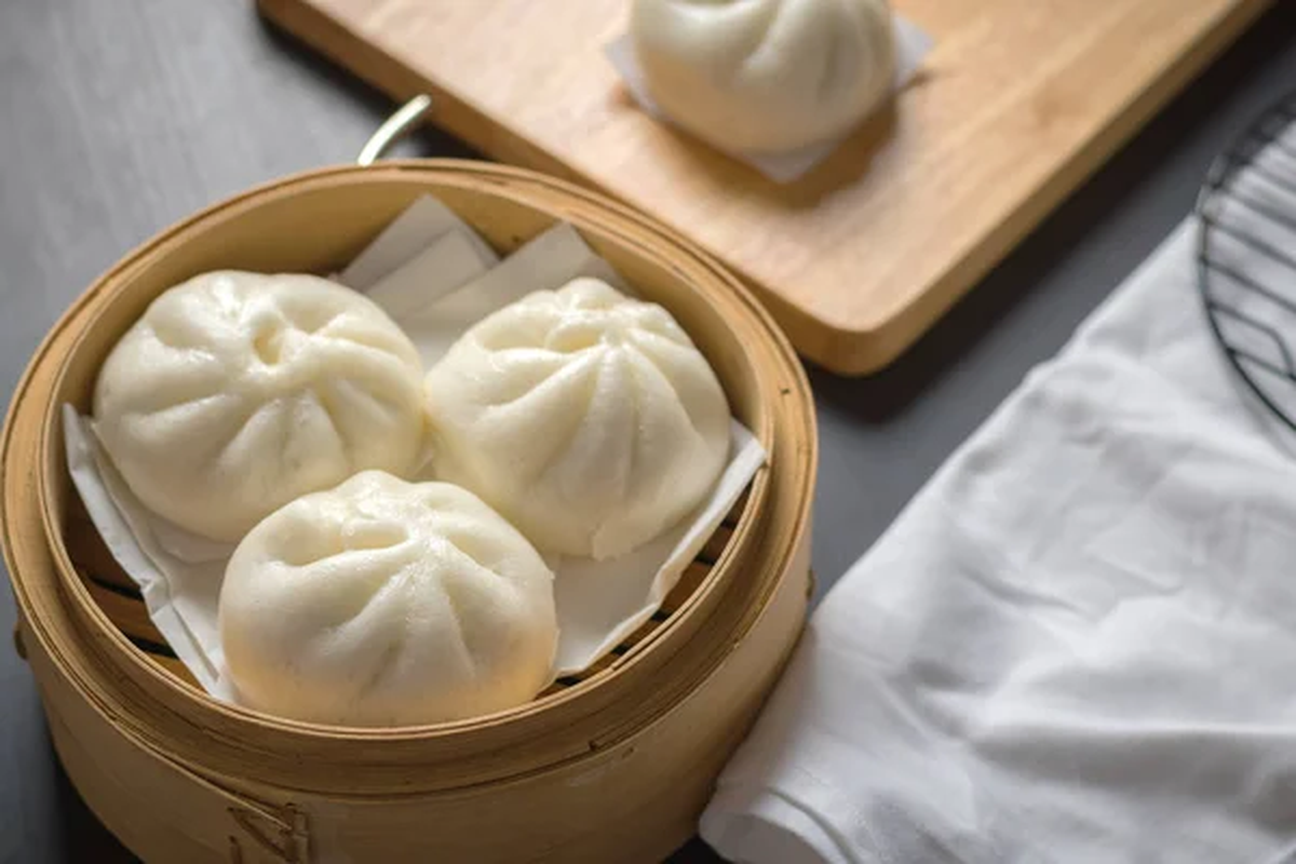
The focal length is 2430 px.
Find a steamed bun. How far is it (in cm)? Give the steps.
Pixel: (385, 610)
Opposite edges: (221, 605), (554, 614)
Size in the image = √((554 − 221)² + (614 − 605)²) = 333 px
True size ≈ 8.3 cm
Depth = focal length × true size ÷ size in the image = 2430 × 8.3 ÷ 333 = 60.6 cm
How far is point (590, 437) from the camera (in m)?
0.647
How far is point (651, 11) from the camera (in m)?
0.797
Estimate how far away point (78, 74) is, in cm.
84.7
